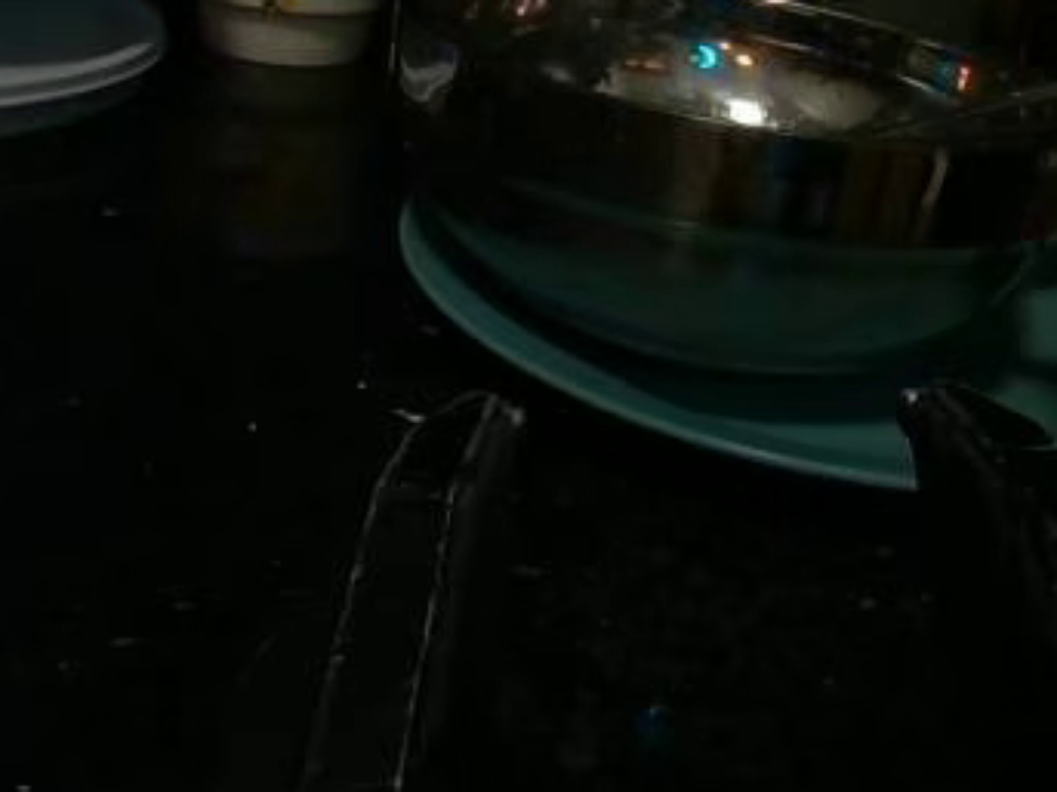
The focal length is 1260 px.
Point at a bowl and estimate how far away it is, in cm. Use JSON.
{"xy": [704, 177], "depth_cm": 25.0}
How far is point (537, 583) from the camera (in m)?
0.223
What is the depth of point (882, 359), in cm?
29.3
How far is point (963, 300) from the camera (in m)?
0.280
